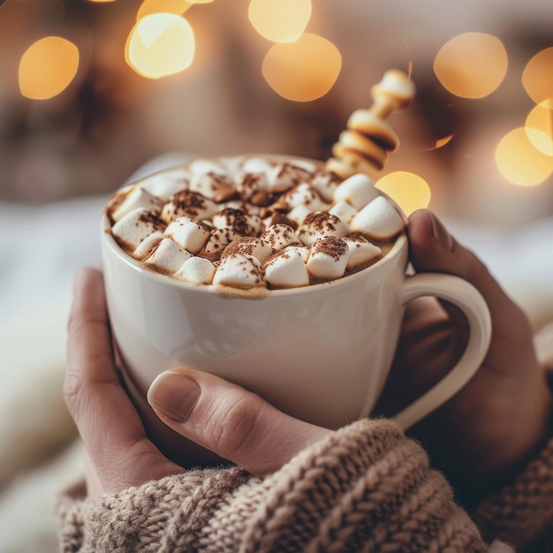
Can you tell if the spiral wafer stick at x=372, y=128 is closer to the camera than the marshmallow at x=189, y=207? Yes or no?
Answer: No
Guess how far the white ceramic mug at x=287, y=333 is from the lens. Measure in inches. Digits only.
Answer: 10.6
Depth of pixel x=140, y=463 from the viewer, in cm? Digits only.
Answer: 29.3
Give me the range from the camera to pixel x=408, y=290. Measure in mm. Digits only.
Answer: 301
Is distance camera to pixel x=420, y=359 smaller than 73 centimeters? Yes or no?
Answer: Yes
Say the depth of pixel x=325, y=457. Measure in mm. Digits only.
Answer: 251
